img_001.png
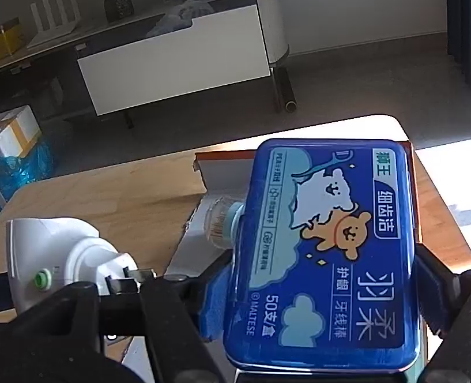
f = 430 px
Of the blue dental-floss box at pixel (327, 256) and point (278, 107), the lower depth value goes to the blue dental-floss box at pixel (327, 256).
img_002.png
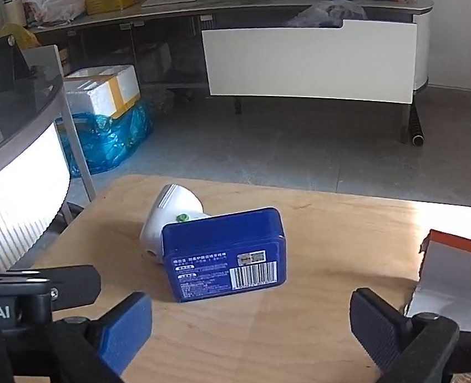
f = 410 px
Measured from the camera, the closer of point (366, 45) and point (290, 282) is point (290, 282).
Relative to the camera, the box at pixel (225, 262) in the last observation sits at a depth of 29.7 cm.
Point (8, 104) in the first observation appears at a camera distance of 155.3 cm.
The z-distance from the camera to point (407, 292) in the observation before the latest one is 10.7 cm.
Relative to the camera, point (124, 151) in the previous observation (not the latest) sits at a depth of 156.8 cm.
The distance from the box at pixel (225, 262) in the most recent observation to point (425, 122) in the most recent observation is 131.4 cm.
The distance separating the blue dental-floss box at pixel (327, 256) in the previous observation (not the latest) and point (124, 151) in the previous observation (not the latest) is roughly 152.4 cm.
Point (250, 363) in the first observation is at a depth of 10.6 cm.
